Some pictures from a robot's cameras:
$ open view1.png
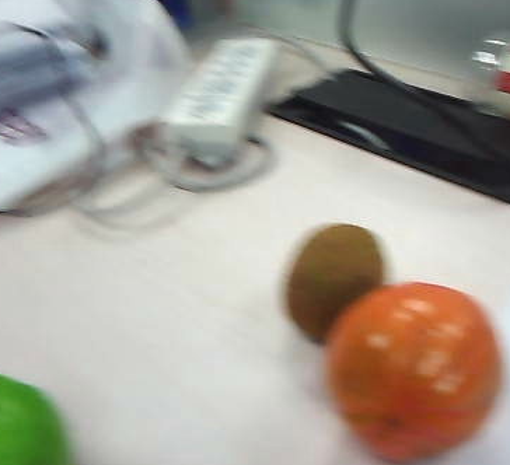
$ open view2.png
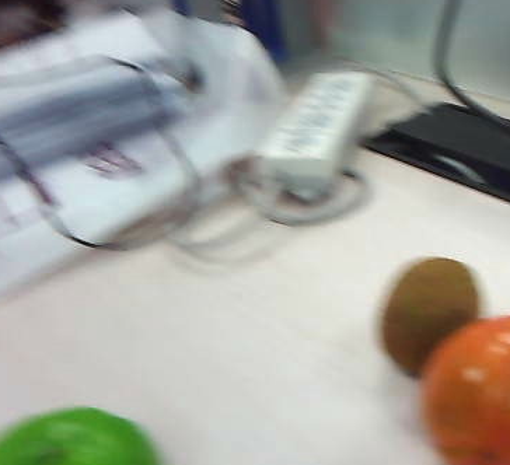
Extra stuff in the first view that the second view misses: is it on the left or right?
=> Right.
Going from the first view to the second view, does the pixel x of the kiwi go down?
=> No.
